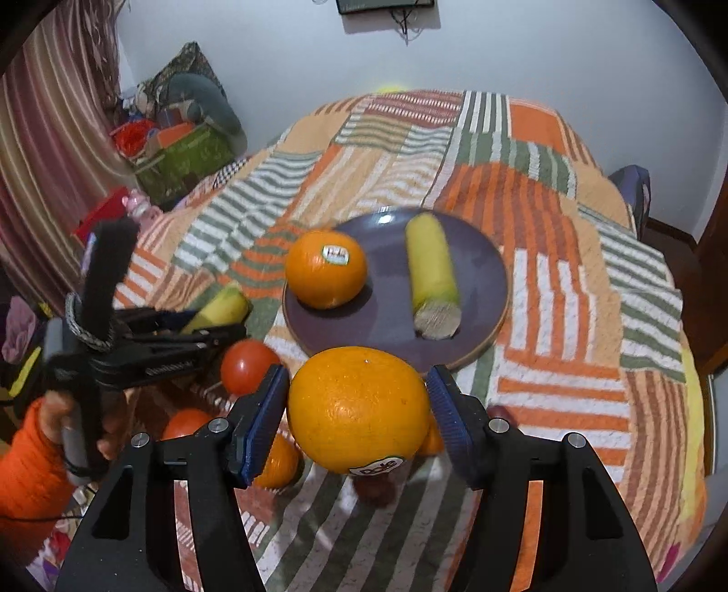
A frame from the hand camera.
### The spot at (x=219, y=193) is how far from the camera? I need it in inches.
Its depth is about 14.7 inches.

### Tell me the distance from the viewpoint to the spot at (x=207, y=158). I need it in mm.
1249 millimetres.

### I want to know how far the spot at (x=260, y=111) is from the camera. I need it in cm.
121.8 centimetres.

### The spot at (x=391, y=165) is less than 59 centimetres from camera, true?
Yes

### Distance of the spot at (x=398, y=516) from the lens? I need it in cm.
12.4 centimetres from the camera.

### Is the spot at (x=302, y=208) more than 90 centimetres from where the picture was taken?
No

